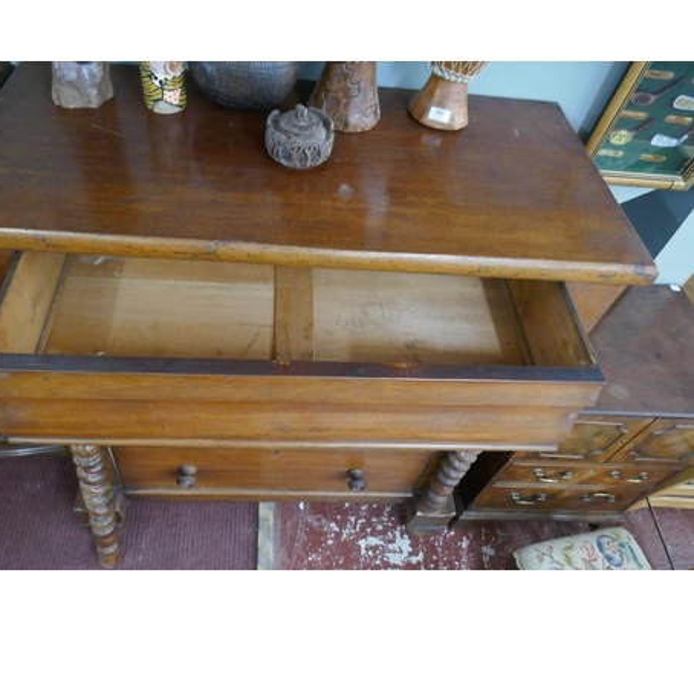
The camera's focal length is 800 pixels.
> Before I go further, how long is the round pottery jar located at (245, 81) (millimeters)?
196 millimeters.
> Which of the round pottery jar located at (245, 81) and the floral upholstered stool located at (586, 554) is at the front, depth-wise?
The round pottery jar.
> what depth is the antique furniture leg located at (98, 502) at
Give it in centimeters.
178.3 centimeters.
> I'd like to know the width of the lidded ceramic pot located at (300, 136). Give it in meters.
0.127 meters.
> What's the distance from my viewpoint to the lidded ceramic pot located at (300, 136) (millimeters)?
1498 millimeters.
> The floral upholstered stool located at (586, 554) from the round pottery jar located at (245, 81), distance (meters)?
1.362 meters.
